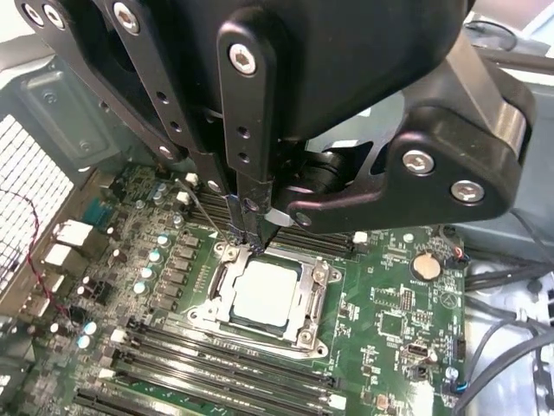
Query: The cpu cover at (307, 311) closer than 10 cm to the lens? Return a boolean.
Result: False
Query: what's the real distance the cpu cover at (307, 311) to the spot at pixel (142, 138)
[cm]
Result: 17.4
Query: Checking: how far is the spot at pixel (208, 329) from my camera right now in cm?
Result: 24.3
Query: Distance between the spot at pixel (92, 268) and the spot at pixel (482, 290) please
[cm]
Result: 31.0
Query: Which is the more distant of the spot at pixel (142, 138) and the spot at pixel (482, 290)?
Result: spot at pixel (482, 290)
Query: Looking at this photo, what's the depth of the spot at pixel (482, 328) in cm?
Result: 25.6
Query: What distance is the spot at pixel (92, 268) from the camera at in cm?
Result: 26.8
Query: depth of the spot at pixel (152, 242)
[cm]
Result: 28.0
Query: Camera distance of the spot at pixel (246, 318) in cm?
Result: 24.0
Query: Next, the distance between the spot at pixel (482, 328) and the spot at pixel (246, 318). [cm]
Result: 17.8
